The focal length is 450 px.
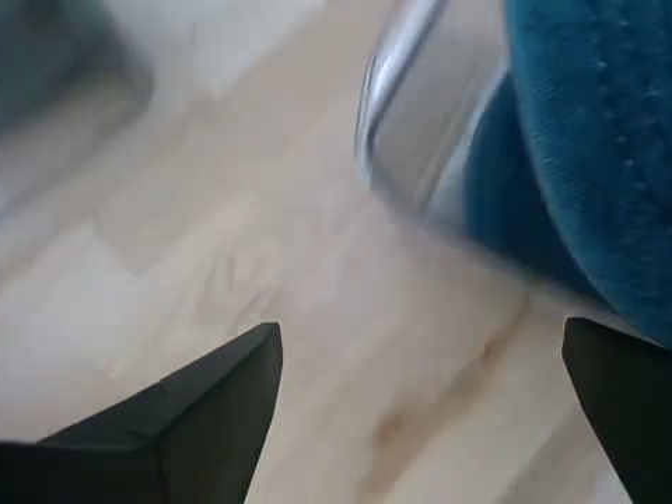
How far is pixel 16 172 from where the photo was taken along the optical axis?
0.247 meters

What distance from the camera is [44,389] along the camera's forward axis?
0.224 metres

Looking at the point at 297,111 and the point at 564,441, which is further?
the point at 297,111

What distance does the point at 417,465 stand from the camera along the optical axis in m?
0.198

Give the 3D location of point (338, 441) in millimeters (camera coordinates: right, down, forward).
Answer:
(1, 86, 204)

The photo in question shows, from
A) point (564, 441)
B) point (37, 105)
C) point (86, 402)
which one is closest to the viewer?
point (564, 441)

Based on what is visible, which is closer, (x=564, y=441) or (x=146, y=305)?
(x=564, y=441)

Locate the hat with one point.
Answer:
(667, 140)

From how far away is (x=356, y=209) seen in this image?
0.735ft

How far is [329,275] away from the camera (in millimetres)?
219

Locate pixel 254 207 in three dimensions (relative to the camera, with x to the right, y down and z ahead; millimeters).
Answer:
(-40, -22, 230)

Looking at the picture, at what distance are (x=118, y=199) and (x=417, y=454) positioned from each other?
192 millimetres

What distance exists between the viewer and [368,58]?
23.9cm

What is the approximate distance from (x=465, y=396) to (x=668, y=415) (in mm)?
139

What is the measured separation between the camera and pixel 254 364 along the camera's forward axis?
9.0cm

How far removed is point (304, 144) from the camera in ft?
0.766

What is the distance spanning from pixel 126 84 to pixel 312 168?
111 millimetres

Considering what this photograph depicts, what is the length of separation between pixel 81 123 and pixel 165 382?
0.218 meters
